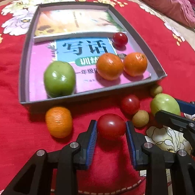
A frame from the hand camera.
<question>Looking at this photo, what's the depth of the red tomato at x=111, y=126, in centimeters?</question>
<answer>about 10.7 cm</answer>
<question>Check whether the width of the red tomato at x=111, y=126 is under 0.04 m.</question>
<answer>yes</answer>
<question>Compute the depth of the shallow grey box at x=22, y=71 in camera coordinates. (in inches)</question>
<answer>about 4.5 in</answer>
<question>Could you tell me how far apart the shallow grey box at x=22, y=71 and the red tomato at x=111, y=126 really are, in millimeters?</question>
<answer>about 135 mm</answer>
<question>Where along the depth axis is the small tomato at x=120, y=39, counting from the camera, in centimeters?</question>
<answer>about 21.1 cm</answer>
